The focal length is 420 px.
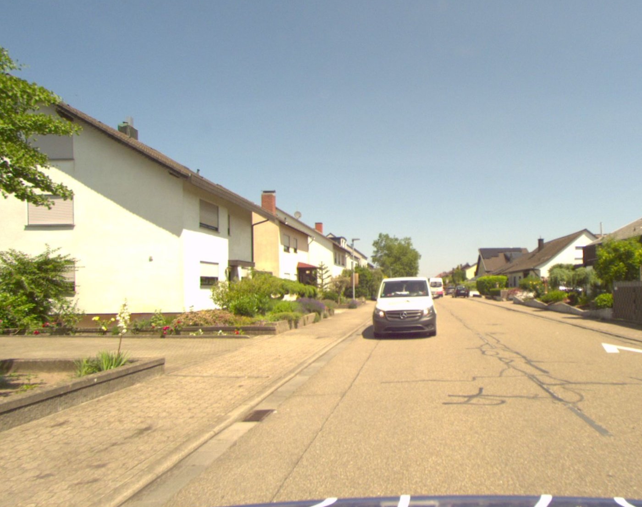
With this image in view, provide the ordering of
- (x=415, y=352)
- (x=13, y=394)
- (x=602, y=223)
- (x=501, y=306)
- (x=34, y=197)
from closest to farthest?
(x=34, y=197), (x=13, y=394), (x=415, y=352), (x=501, y=306), (x=602, y=223)

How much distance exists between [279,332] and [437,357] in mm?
6407

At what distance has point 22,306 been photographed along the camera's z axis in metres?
16.7

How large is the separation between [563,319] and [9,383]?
16.6 meters

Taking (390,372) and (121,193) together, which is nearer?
(390,372)

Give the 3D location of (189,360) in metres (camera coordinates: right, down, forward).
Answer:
(-2.88, 2.49, 10.28)

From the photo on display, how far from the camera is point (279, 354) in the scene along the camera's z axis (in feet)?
34.4

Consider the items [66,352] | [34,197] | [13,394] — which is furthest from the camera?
[66,352]

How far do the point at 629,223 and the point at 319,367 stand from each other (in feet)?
95.0

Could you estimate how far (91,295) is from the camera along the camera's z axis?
1928cm

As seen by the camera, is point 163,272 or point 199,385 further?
point 163,272

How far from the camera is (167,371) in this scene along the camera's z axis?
902 centimetres

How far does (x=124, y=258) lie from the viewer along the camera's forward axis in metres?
19.1

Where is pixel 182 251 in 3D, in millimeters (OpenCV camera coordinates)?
(-5322, 8, 18544)

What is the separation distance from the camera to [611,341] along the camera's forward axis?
30.7 ft

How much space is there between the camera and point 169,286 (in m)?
18.5

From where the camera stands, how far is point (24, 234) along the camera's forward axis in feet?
66.0

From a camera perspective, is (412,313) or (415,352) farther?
(412,313)

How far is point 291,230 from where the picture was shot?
108ft

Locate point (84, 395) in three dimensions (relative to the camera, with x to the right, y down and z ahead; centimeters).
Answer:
(-305, 195, 624)

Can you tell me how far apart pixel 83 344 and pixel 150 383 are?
7.53m

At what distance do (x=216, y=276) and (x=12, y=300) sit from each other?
720cm

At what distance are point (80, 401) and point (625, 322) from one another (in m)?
15.1
